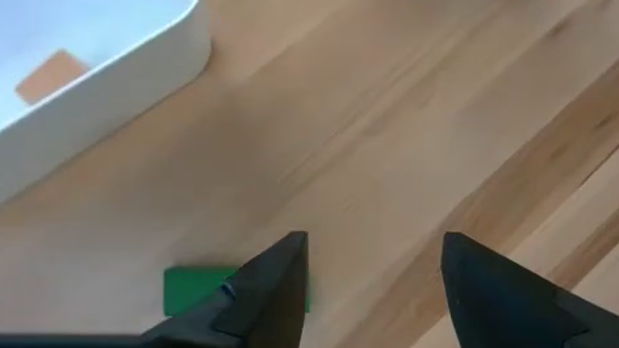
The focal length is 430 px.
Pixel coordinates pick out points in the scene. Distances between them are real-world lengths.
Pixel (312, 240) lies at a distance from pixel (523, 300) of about 7in.
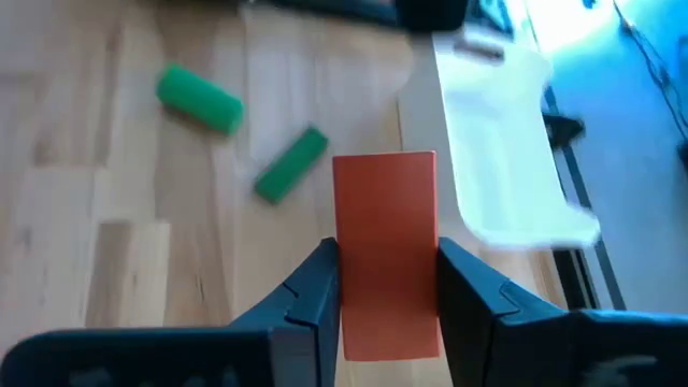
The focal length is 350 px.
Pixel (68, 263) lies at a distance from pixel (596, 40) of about 121in.
